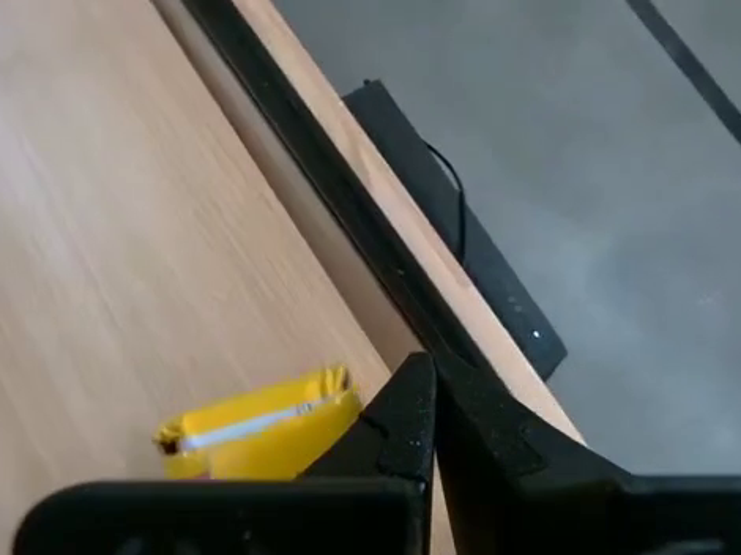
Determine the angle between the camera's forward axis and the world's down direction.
around 15°
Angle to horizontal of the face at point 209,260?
around 0°
